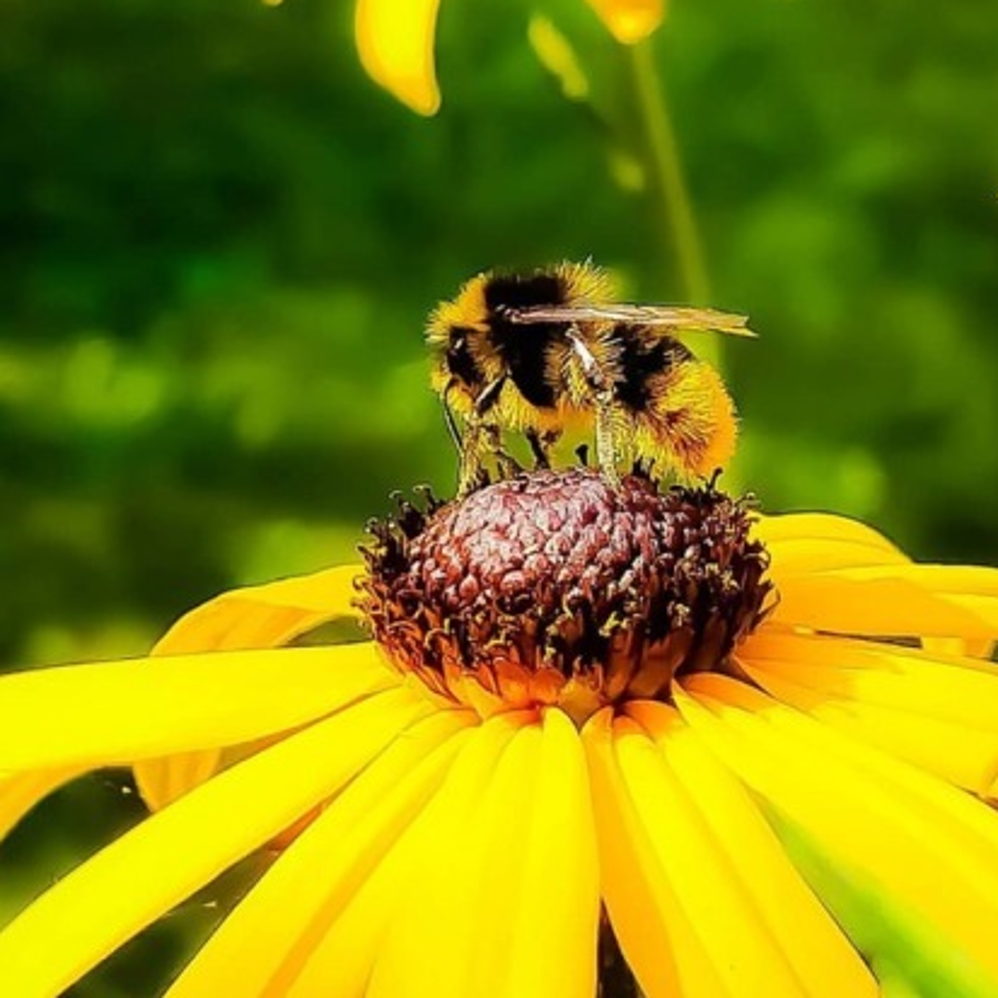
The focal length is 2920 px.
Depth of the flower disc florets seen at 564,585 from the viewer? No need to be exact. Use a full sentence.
Measured from the camera, the flower disc florets seen at 564,585 is 13 cm away.
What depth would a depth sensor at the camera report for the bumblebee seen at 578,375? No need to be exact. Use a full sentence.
From where the picture was taken, the bumblebee seen at 578,375 is about 14 cm away.
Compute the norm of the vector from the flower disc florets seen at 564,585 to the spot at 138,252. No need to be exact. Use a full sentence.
The 3D distance between the flower disc florets seen at 564,585 and the spot at 138,252 comes to 4 cm.
